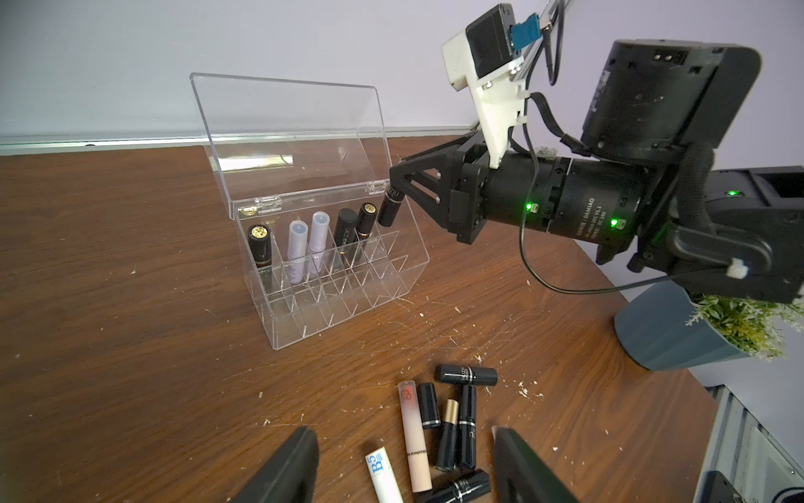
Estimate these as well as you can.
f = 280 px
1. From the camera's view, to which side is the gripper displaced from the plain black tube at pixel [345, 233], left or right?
right
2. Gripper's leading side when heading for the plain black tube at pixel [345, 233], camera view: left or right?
left
